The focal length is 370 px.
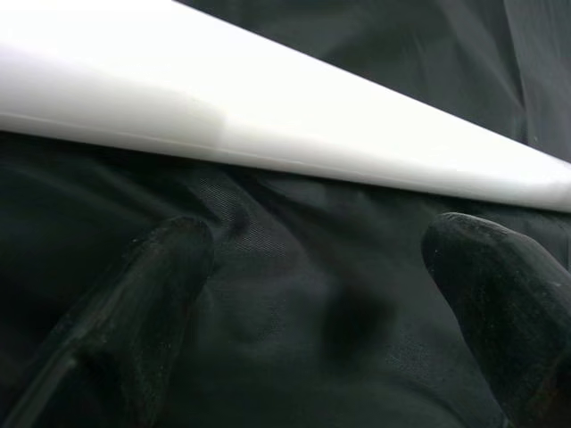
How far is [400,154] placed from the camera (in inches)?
4.56

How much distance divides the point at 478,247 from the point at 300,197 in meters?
0.06

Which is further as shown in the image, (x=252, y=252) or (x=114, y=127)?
(x=252, y=252)

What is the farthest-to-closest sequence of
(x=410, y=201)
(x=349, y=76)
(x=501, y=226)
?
1. (x=410, y=201)
2. (x=349, y=76)
3. (x=501, y=226)

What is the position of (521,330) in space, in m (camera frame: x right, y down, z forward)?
(0.040, 0.020, 0.062)

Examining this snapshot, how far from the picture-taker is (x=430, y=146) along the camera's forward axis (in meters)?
0.12

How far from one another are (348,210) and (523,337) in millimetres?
74

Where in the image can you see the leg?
(294, 125)

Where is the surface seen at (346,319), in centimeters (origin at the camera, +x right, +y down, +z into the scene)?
(1.9, 3.5, 12.1)

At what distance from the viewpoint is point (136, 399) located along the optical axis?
6.4 centimetres

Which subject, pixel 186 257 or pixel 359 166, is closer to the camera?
pixel 186 257

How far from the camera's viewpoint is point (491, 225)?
80 millimetres

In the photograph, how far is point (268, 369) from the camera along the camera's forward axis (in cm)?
10.6

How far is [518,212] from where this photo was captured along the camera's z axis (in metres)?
0.17

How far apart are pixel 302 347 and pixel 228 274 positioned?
0.106ft

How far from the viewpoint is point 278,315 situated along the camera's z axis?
0.367 ft

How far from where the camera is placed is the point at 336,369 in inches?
4.58

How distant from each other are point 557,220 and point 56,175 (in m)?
0.21
